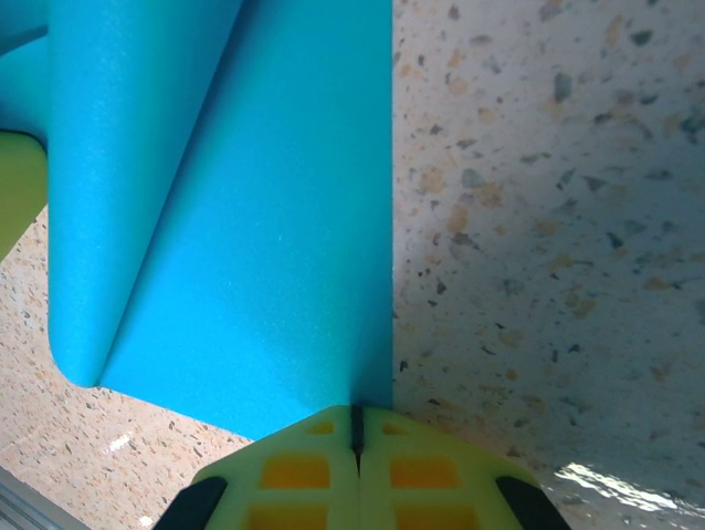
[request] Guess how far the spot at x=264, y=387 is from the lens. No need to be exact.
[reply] 4 inches
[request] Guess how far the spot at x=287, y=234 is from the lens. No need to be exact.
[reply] 3 inches
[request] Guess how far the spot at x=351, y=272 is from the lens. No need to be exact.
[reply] 3 inches
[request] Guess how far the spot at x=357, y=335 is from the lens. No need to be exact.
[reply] 3 inches
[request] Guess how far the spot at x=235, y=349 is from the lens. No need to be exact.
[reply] 4 inches
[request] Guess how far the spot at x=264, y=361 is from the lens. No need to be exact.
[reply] 4 inches
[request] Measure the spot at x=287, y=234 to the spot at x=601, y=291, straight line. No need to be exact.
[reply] 2 inches
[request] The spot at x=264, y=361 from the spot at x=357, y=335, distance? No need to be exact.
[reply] 1 inch
